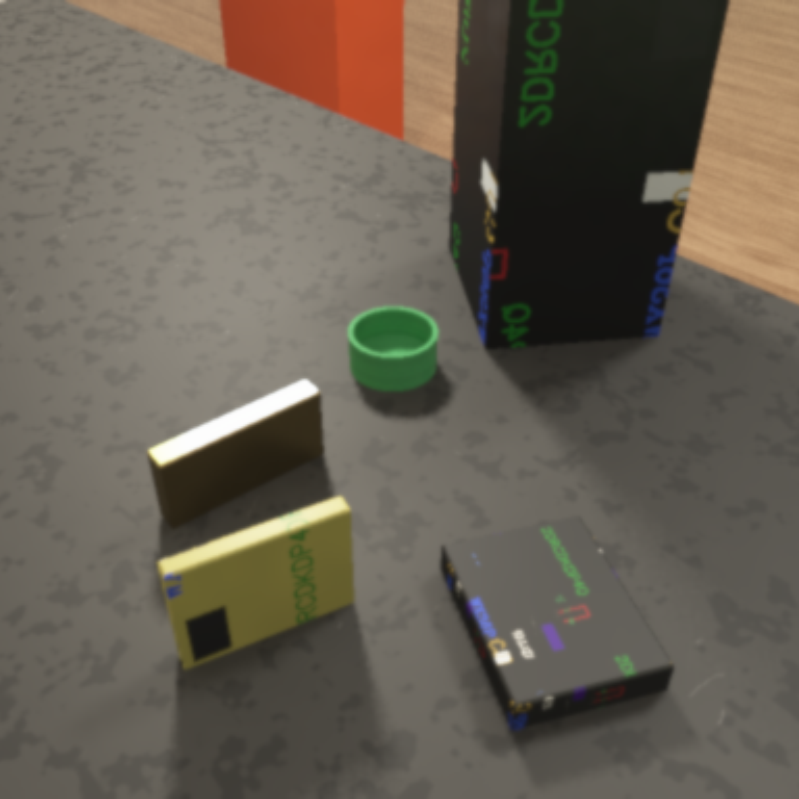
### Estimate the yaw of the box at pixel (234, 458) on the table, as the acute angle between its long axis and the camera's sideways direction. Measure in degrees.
39

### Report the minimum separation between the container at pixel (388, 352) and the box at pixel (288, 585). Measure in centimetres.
11.0

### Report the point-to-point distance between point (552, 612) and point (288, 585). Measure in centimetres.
8.3

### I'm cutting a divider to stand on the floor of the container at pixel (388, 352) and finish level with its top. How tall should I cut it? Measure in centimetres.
1.4

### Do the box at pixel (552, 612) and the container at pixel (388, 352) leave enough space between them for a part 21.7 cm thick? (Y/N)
N.

